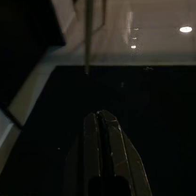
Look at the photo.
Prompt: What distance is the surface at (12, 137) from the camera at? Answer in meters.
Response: 1.004

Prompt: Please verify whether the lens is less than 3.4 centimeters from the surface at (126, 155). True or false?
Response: false

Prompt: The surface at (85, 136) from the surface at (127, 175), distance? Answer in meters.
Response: 0.023

